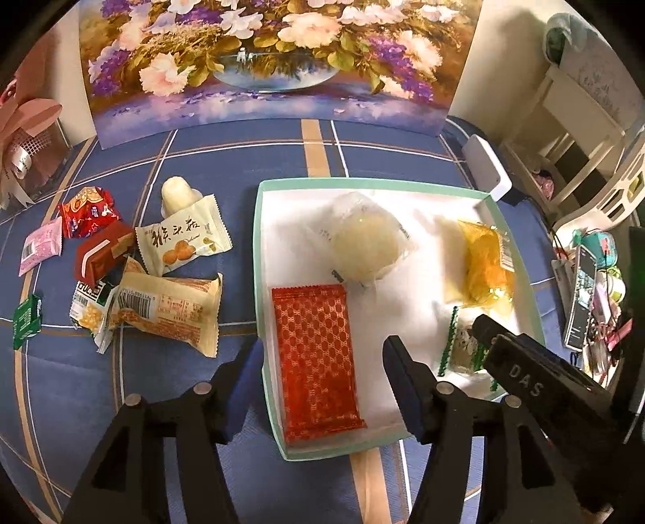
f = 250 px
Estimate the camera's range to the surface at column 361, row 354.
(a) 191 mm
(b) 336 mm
(a)
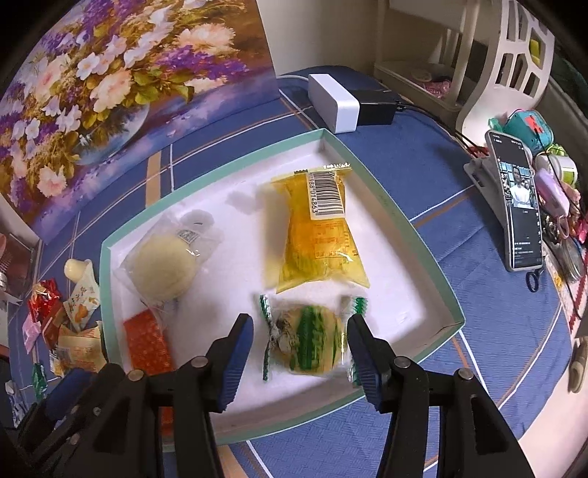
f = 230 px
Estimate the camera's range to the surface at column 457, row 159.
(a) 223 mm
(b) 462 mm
(a)
